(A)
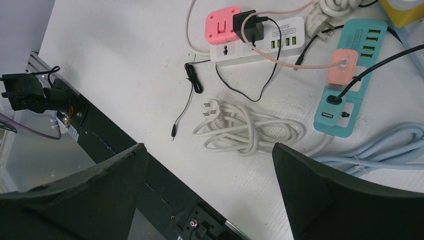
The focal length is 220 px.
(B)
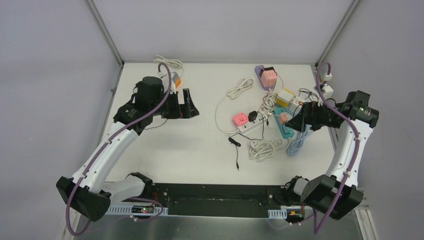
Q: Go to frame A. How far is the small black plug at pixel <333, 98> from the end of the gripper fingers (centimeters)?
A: approx. 16.7 cm
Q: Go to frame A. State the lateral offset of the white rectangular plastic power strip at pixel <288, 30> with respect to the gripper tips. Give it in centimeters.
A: right 11.6 cm
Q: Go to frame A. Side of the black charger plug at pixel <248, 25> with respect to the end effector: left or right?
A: right
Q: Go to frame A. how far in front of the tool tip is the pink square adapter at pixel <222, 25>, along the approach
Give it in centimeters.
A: approx. 27.1 cm
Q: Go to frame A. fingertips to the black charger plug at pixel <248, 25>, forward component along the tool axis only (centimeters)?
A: approx. 21.5 cm
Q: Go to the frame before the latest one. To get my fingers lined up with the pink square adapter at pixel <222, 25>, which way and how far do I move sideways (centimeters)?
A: right 1.9 cm
